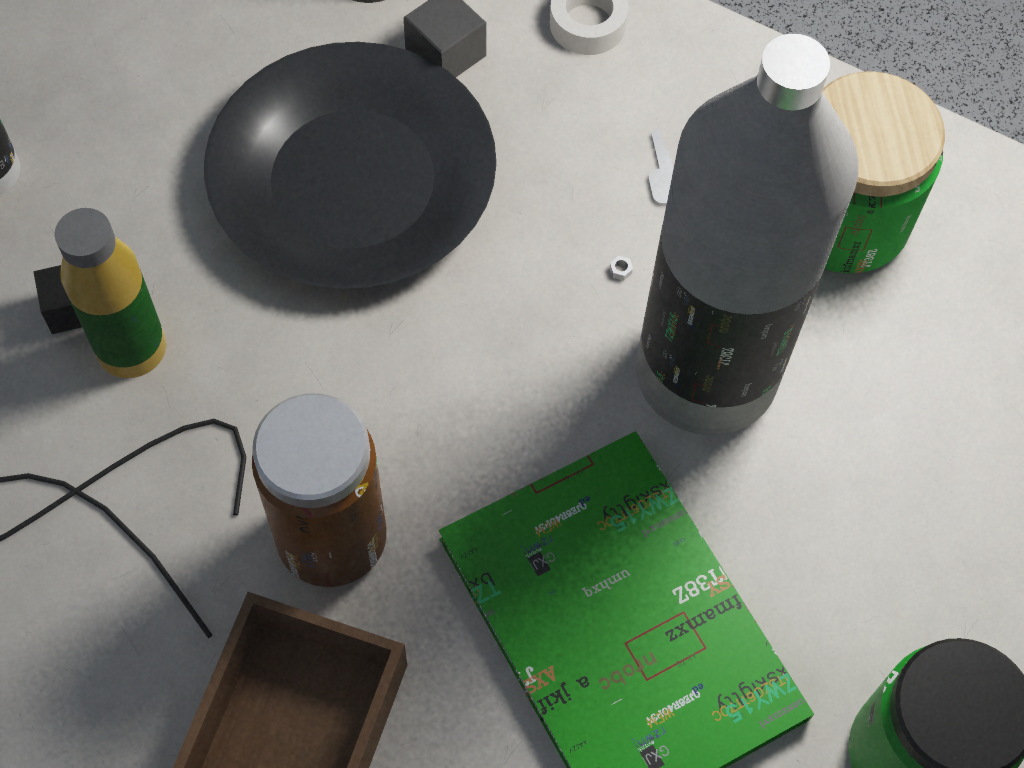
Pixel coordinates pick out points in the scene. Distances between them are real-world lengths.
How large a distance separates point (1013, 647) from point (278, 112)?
561 mm

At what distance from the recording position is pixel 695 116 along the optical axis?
2.641 feet

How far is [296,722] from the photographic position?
2.992 feet

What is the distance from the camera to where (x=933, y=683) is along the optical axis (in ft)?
2.695

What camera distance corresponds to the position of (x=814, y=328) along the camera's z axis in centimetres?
102.7

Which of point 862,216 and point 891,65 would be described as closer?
point 862,216

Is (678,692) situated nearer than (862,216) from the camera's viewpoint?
Yes

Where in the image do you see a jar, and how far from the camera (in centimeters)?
(320, 489), 82.8 centimeters

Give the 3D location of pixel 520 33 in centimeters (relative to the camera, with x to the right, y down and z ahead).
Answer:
(0.6, -23.7, 111.9)

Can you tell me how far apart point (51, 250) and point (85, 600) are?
0.233 m

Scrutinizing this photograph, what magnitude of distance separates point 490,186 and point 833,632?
13.52 inches

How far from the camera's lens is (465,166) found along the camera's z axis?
3.465 ft

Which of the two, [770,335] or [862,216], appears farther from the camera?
[862,216]

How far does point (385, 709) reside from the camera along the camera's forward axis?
0.898m

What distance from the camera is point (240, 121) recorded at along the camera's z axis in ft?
3.487

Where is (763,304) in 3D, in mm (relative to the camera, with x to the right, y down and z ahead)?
(128, -41, 845)

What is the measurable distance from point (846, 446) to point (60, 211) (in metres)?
0.512

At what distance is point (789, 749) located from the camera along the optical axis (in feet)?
2.998
